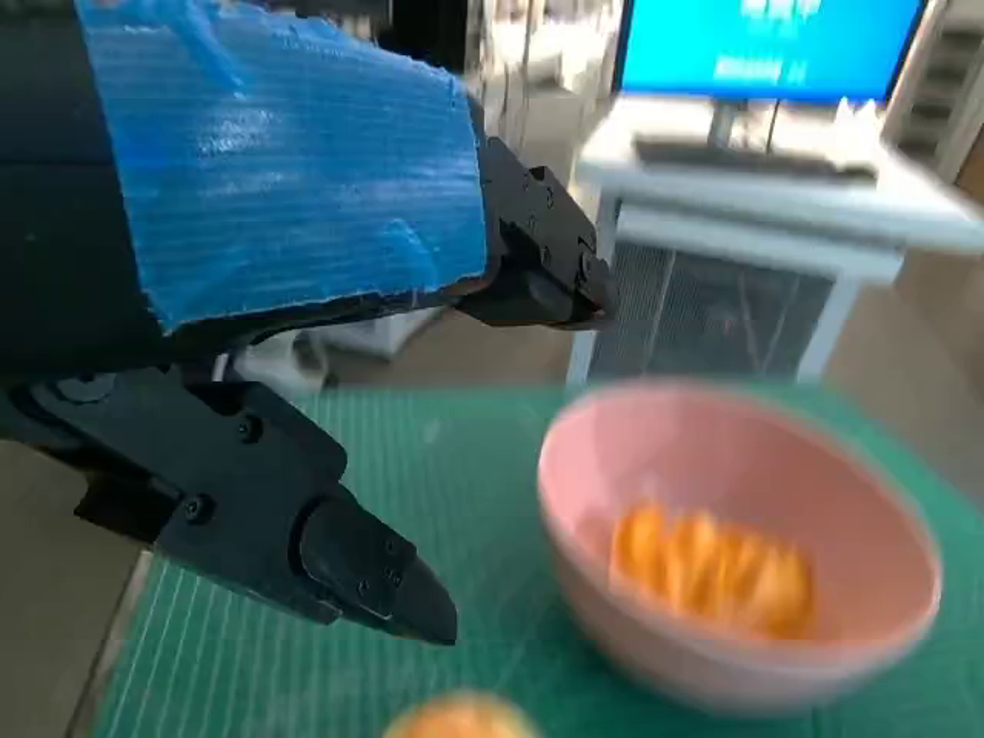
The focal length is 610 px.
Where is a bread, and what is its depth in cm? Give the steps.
Pixel: (715, 561)
Edges: (613, 537), (818, 606)
Size in pixels = sqrt((818 - 613)**2 + (606 - 537)**2) = 216 px
Physical size ~ 11.4 cm
Depth = focal length * physical size / size in pixels = 610 * 11.4 / 216 = 32.2 cm
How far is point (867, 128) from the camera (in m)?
1.291
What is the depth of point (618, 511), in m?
0.376
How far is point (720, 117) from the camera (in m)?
1.105
